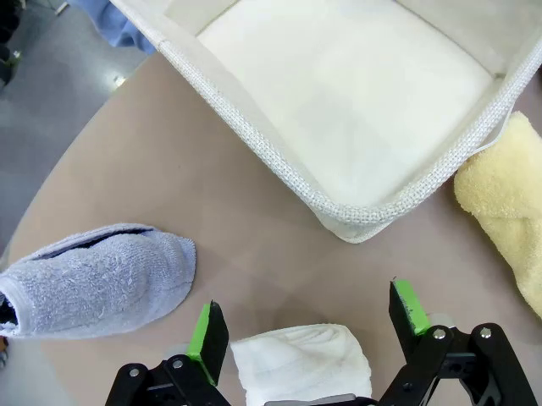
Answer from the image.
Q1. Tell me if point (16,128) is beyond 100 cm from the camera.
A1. yes

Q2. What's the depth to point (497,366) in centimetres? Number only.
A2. 6.4

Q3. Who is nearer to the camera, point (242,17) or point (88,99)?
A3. point (242,17)

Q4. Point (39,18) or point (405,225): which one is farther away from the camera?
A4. point (39,18)

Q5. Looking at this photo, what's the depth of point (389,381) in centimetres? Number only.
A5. 21.7

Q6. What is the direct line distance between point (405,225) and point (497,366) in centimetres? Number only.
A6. 17.3

